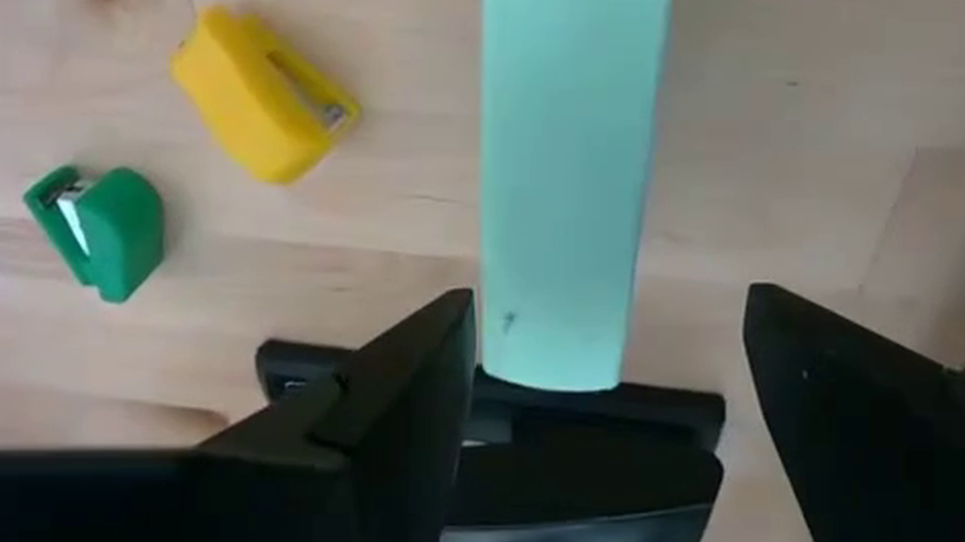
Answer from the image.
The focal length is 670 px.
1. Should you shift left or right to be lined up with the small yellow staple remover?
left
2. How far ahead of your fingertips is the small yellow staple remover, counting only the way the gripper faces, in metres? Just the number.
0.044
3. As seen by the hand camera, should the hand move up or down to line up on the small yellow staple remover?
up
